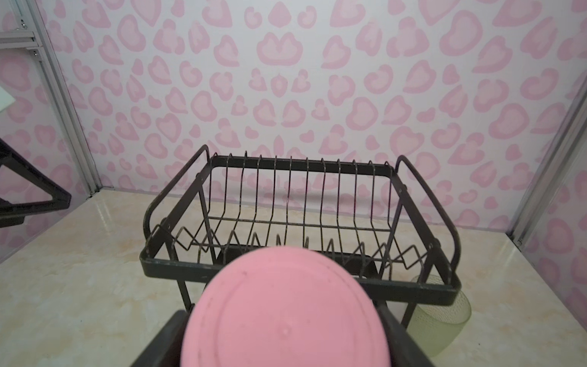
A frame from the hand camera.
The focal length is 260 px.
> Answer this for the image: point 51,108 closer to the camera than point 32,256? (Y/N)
N
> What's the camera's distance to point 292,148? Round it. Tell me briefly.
66 cm from the camera.
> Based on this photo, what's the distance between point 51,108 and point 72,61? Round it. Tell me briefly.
Estimated: 14 cm.
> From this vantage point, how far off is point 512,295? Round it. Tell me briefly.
51 cm, roughly.
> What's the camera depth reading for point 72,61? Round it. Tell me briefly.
Its depth is about 62 cm.
